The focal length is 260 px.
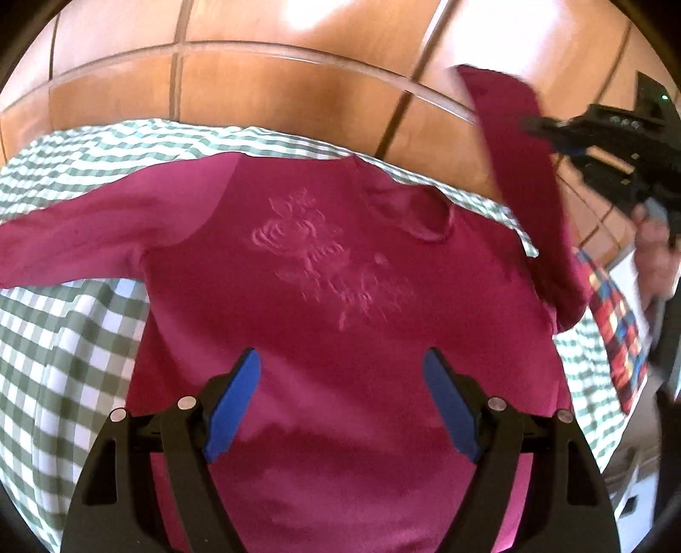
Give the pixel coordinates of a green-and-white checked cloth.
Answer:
[64, 340]

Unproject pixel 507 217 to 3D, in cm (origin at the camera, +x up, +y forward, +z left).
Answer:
(13.3, 43.5, -34.0)

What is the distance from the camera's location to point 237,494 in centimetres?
9.5

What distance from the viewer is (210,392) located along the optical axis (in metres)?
0.074

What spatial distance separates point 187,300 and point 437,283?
0.194m

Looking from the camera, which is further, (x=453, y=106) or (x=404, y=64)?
(x=453, y=106)

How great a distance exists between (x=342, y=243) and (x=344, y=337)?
0.079 meters

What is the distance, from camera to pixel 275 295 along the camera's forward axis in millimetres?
170

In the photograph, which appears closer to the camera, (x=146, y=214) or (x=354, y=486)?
(x=354, y=486)

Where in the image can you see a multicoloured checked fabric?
[613,323]

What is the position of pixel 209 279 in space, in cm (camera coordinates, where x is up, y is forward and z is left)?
(0.2, 15.7, 8.5)

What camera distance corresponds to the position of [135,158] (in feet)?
0.769

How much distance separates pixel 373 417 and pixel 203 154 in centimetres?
33.1

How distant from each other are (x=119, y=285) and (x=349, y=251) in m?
0.190

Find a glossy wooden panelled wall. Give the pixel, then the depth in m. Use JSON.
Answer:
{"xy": [277, 94], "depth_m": 0.335}

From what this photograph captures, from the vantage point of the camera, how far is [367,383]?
15.7 centimetres

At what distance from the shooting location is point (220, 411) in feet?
0.226

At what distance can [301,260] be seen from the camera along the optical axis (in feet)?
0.622

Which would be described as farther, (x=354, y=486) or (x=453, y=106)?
(x=453, y=106)

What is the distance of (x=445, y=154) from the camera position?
425mm
